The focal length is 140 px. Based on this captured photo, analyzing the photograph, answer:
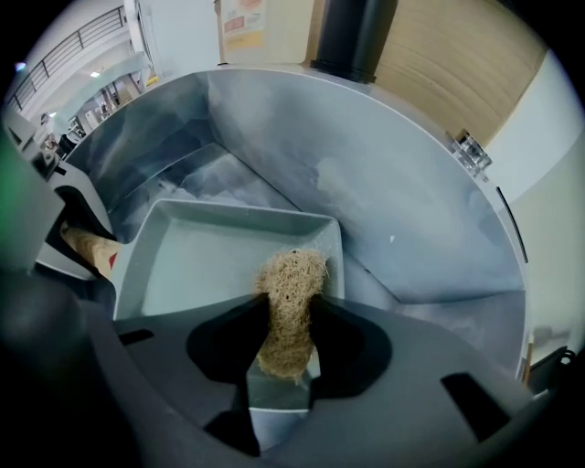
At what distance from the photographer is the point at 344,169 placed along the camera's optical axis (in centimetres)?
8.7

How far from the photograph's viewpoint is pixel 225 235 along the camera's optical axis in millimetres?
144

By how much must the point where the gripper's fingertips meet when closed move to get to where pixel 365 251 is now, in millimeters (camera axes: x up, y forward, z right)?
(31, 20, 78)

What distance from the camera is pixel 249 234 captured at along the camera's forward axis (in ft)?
0.483

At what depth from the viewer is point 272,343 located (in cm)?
9.0

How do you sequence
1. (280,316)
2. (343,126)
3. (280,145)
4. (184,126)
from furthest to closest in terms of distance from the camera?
(184,126)
(280,145)
(280,316)
(343,126)

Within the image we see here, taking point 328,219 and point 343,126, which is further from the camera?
point 328,219

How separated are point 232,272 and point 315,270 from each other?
0.083 metres

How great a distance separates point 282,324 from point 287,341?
1.6cm

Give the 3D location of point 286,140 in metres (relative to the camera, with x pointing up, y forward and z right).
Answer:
(0.076, 0.106, -0.005)

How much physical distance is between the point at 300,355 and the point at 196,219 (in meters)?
0.170

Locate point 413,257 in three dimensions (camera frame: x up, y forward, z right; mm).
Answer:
(-21, 84, 92)

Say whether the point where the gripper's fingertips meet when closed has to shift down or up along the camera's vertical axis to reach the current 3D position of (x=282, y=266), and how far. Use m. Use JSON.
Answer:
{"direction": "up", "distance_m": 0.026}

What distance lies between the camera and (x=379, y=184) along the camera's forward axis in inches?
2.93

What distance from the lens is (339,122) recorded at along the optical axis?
0.066 m

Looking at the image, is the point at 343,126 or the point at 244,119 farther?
the point at 244,119

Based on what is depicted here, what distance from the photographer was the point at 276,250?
14.2 cm

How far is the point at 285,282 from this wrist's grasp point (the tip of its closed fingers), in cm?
1.9

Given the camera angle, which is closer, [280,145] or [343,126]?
[343,126]

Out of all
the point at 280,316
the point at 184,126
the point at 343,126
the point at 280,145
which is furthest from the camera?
the point at 184,126

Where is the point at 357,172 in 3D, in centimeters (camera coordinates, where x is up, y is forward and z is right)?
(3.7, 8.1, 4.2)

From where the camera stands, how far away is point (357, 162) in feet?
0.249

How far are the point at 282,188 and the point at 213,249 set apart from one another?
10.7 cm

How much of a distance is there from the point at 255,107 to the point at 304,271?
149mm

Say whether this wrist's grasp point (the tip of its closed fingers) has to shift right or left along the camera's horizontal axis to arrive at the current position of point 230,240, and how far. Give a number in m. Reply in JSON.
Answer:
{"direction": "left", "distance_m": 0.060}

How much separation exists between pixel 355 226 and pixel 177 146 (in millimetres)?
299

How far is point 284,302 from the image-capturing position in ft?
0.295
